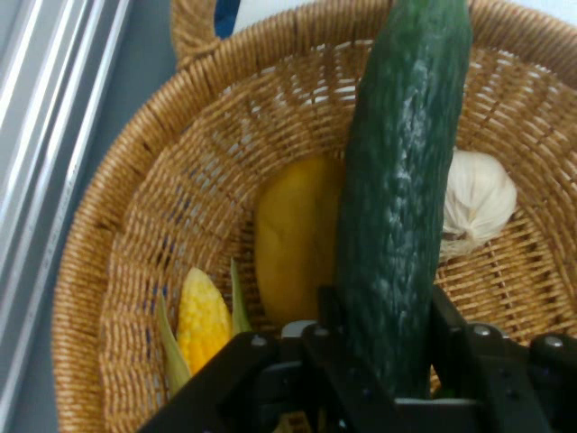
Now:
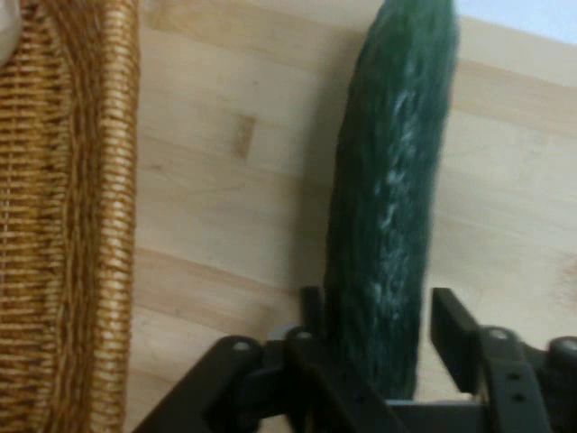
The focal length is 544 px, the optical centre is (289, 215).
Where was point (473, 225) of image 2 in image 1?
out of view
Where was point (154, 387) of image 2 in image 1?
out of view
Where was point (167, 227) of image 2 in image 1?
out of view
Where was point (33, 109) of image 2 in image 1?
[510, 267]
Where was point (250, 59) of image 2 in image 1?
out of view
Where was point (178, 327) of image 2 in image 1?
out of view
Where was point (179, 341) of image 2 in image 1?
out of view
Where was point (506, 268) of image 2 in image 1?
out of view
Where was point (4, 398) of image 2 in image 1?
out of view
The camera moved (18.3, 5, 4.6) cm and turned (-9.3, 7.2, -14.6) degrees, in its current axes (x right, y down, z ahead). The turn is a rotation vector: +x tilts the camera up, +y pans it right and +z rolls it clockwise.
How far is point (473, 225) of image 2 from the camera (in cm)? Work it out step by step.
Match in image 1: out of view, so can't triangulate
Depth by eye ≈ 24.9 cm
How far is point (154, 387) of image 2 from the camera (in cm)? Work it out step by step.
Match in image 1: out of view, so can't triangulate
Depth by eye ≈ 24.2 cm
